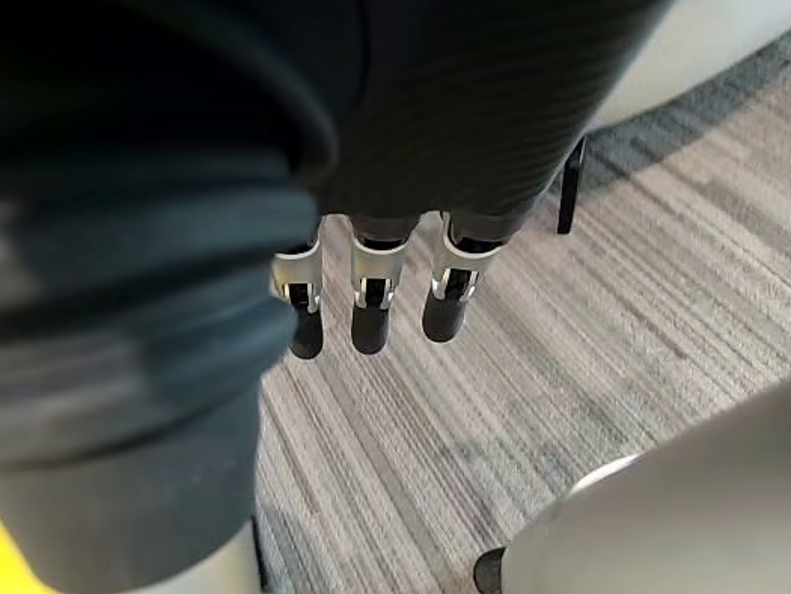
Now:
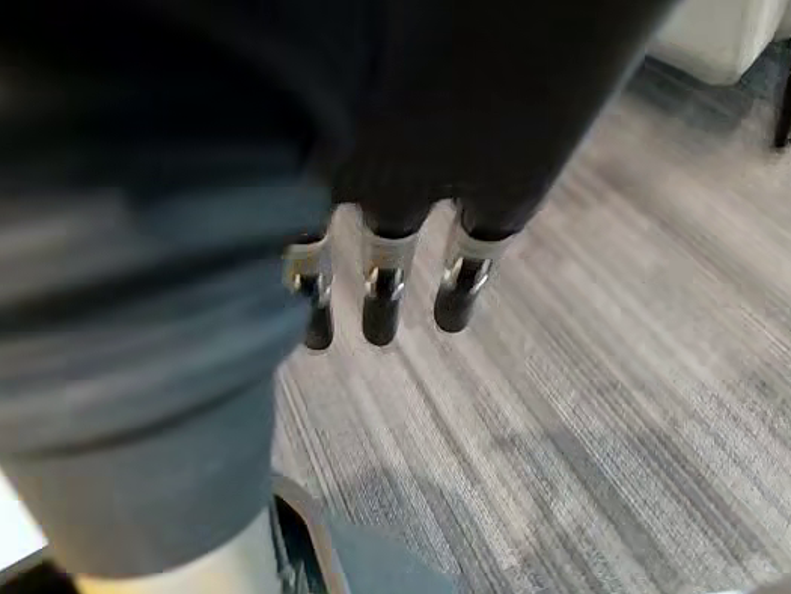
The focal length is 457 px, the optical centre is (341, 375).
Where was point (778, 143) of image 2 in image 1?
[561, 230]
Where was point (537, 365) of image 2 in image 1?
[372, 407]
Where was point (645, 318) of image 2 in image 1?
[454, 370]
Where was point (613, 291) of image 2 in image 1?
[433, 345]
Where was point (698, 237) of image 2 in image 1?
[495, 304]
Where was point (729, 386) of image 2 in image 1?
[509, 428]
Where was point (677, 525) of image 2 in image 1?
[466, 543]
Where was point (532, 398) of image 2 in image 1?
[367, 436]
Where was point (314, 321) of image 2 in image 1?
on the gripper
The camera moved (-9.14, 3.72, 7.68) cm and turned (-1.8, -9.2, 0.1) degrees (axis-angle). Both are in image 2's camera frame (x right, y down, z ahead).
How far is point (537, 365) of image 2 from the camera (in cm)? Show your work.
Same point in image 1: (372, 407)
Lens distortion: small
Corrected for the turn = (372, 407) rotated by (1.8, 9.2, -0.1) degrees = (447, 393)
Shift in x = 447 - 537 = -90 px
Pixels from centre = 447 - 341 = 106 px
Depth = (focal length · move right - pixels from centre · move ahead) / shift = (457 · (-9.14) - 106 · 7.68) / (-90) = (-4176.98 - 814.08) / (-90) = -4991.06 / (-90) = 55.5 cm
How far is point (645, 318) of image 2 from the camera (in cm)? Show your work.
Same point in image 1: (454, 370)
Lens distortion: small
Corrected for the turn = (454, 370) rotated by (1.8, 9.2, -0.1) degrees = (536, 355)
Shift in x = 536 - 645 = -109 px
Pixels from centre = 536 - 341 = 195 px
Depth = (focal length · move right - pixels from centre · move ahead) / shift = (457 · (-9.14) - 195 · 7.68) / (-109) = (-4176.98 - 1497.6) / (-109) = -5674.58 / (-109) = 52.1 cm
